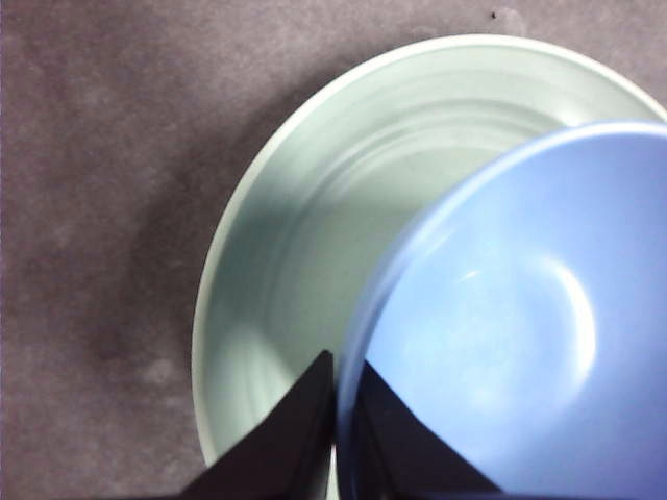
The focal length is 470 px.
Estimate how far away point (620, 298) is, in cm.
15.2
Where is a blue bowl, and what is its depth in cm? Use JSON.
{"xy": [511, 317], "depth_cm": 15.5}
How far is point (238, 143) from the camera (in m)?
0.163
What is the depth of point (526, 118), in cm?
17.3
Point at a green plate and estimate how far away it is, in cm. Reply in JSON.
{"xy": [420, 115], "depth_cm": 16.3}
